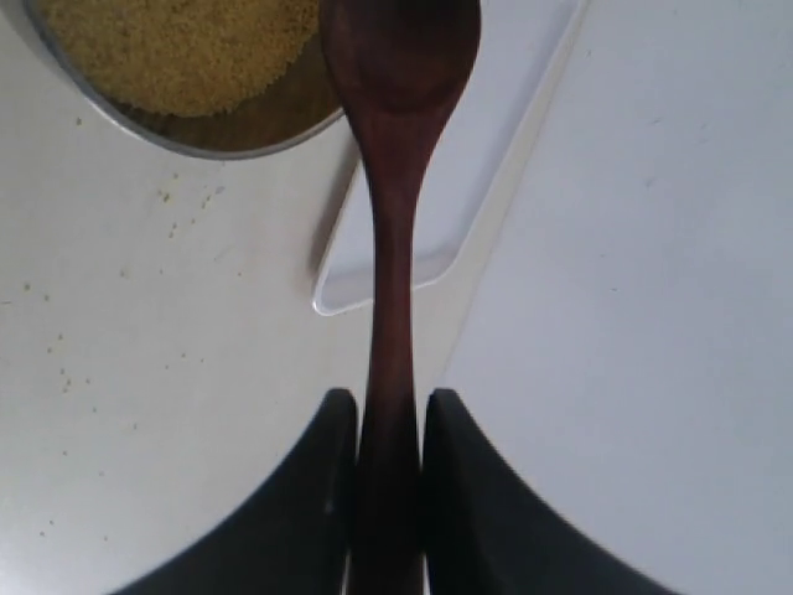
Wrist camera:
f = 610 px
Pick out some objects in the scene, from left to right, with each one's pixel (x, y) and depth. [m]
brown granular food: [180, 57], 0.169 m
metal bowl: [301, 103], 0.203 m
white plastic tray: [524, 48], 0.436 m

